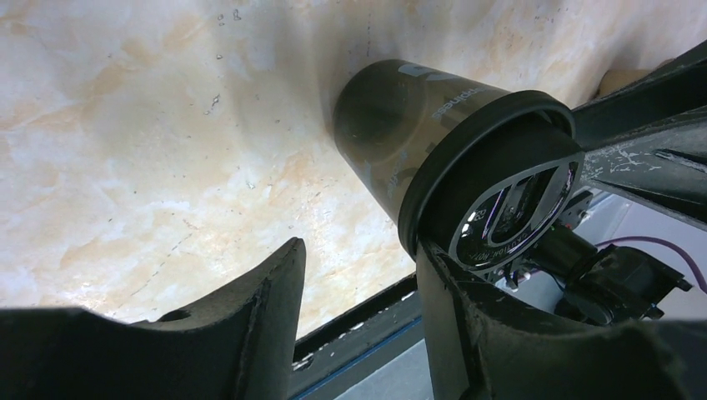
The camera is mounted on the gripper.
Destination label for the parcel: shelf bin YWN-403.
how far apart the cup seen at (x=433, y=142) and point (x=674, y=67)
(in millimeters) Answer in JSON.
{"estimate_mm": 123}
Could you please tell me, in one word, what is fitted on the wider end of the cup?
Lid
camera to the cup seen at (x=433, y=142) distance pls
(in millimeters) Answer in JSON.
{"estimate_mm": 136}
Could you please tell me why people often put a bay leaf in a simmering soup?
A bay leaf adds a gentle herbal flavour to the soup as it cooks.
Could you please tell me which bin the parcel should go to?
Bin YWN-403
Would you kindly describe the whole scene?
A greyish-brown cup with a black lid and some printing on its side is on a pale, marble-patterned surface with tan patches. Two black gripper fingers reach in from the bottom, with nothing in the gap between them. On the right there are more black mechanical parts and a purple cable.
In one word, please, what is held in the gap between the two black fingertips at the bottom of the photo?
Nothing
